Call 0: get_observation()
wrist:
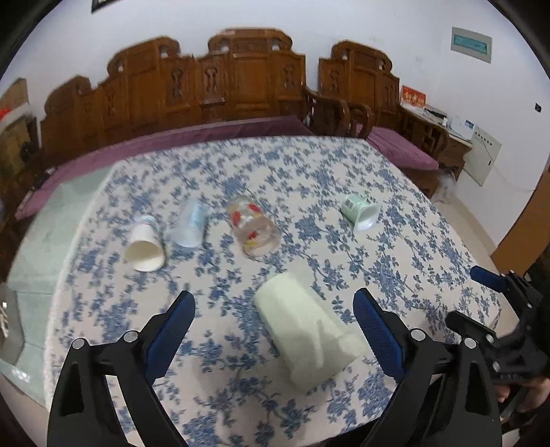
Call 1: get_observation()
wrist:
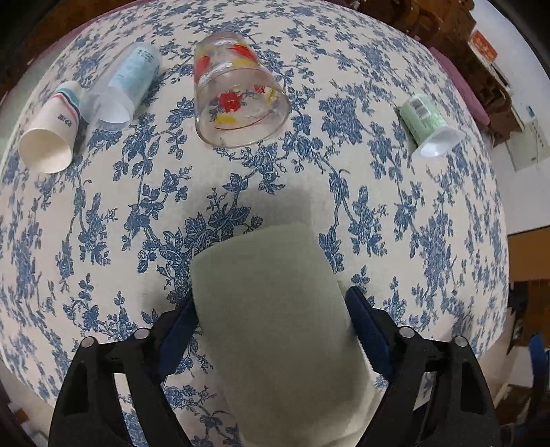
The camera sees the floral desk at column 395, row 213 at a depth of 175 mm.
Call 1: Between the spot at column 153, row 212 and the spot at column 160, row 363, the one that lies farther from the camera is the spot at column 153, row 212.
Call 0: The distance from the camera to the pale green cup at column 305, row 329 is 196 mm.
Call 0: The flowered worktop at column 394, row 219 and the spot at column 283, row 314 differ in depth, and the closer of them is the spot at column 283, row 314.
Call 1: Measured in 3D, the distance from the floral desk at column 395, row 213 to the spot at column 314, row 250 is 114 mm.
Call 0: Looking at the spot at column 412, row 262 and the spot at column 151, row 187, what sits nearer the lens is the spot at column 412, row 262.
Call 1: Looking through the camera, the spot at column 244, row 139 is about 158 mm away.
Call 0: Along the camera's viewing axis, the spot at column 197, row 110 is 1091 mm out.
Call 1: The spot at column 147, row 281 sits 131 mm from the camera.
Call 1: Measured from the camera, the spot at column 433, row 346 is 59 mm away.
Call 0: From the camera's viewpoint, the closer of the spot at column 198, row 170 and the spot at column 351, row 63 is the spot at column 198, row 170.
